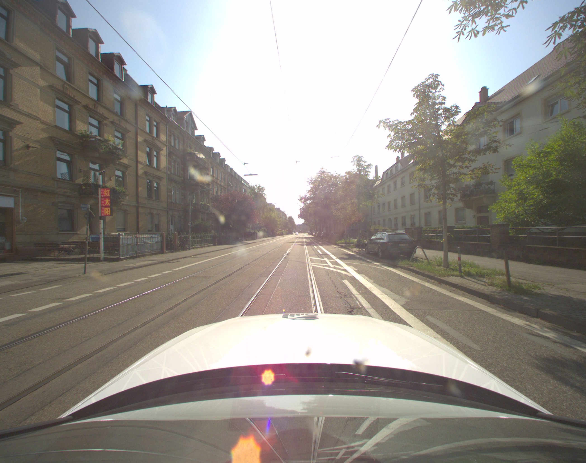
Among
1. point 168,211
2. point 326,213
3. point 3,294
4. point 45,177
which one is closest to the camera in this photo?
point 3,294

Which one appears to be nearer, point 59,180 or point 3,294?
point 3,294

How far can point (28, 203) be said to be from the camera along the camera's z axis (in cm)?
1333

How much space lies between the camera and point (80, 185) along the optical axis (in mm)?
16464

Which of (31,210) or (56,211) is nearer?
(31,210)

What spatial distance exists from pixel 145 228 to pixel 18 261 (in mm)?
10803

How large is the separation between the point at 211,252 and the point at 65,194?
10.5 metres

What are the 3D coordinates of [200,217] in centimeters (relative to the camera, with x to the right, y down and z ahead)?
(-1391, -186, 3169)

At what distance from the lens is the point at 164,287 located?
6.35m

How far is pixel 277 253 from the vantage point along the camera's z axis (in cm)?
1666

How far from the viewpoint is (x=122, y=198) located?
20.5 m

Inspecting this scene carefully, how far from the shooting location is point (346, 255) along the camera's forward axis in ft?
47.0

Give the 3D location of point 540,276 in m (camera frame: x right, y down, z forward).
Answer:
(7.13, 1.35, 6.41)

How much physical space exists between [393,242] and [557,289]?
6.56 metres

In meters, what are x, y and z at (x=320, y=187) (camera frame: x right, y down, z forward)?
(4.40, -7.90, 41.64)

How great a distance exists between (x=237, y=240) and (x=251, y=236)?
945 centimetres

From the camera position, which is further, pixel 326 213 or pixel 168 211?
pixel 326 213

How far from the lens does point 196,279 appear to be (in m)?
7.33

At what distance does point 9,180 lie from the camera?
12483 mm

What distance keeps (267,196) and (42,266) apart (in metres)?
47.8

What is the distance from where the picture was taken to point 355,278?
23.4 feet

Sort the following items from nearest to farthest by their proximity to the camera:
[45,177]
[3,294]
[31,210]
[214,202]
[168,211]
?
[3,294], [31,210], [45,177], [168,211], [214,202]

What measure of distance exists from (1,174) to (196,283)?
15.0m
